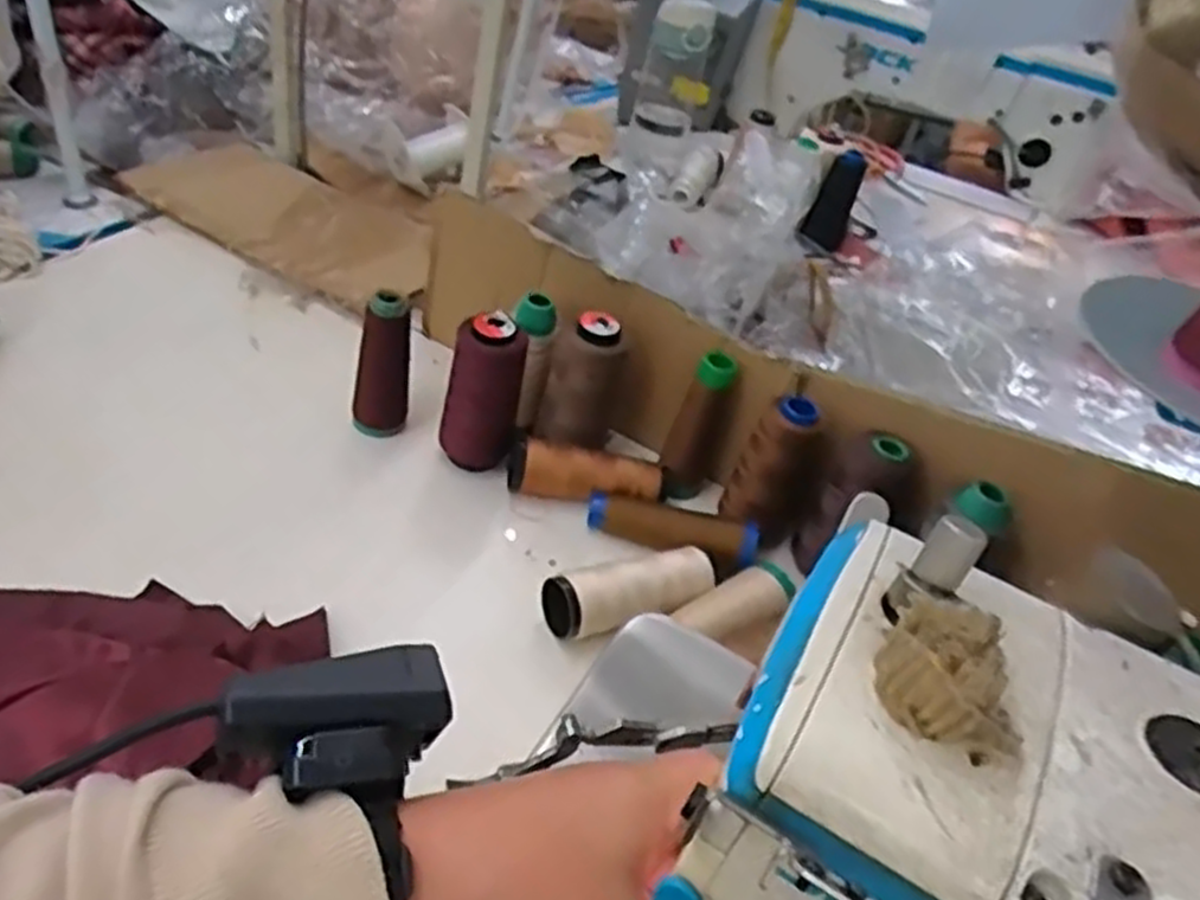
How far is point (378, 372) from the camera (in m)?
0.602
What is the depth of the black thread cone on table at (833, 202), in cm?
94.4
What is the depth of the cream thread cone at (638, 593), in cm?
53.2
